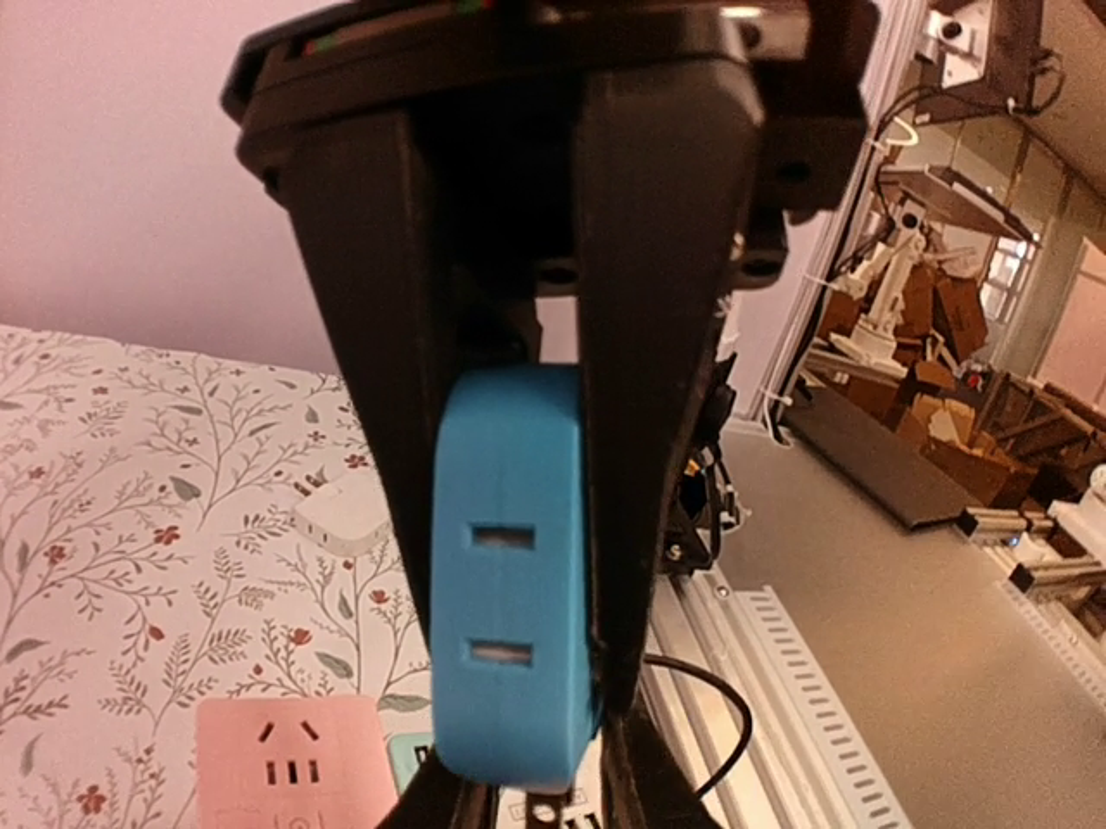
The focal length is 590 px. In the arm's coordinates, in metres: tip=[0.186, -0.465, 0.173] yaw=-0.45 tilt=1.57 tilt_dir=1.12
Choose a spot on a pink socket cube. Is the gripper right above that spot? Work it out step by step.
Pink socket cube: pixel (282, 764)
Spot straight below the gripper: (549, 709)
Gap right in the picture ~ -0.058 m
Gap up in the picture ~ 0.019 m, ignoring height (the point only appears below the landing spot because of the viewpoint)
Picture right, in the arm's axes = (cos(yaw), sin(yaw)) = (cos(-0.45), sin(-0.45)) = (0.900, -0.435)
Picture up, in the arm's axes = (-sin(yaw), cos(yaw)) = (0.435, 0.900)
Move = gap right * picture right + gap up * picture up = -0.058 * (0.900, -0.435) + 0.019 * (0.435, 0.900) = (-0.044, 0.042) m
Goal = tip + move = (0.186, -0.465) + (-0.044, 0.042) = (0.142, -0.423) m
Length of the move = sqrt((-0.044)**2 + 0.042**2) = 0.061 m
Lined up (within 0.02 m)? 0.061 >= 0.02, so no
